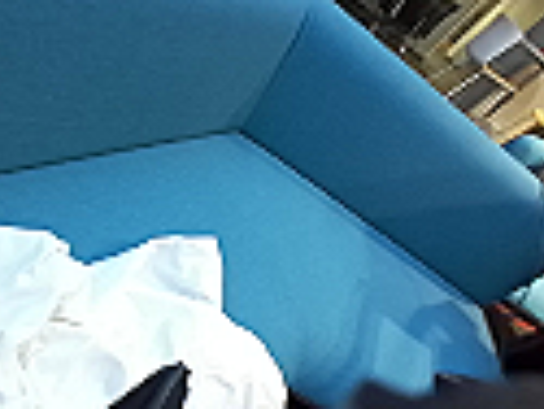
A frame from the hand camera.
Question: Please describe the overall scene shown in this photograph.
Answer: The photograph shows a tilted view of a blue upholstered piece of furniture, with its seat and raised sides filling most of the frame. A crumpled white item lies at the lower left, and dark shapes are visible along the bottom edge. Part of a room with seating can be seen in the blurred background at the upper right.

Question: depth of the turquoise sofa at pixel (232, 71)
(Unit: centimeters)
Answer: roughly 75.8 centimeters

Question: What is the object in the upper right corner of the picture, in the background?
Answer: It appears to be a chair with a grey seat and backrest.

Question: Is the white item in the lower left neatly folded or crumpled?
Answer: The white item is crumpled.

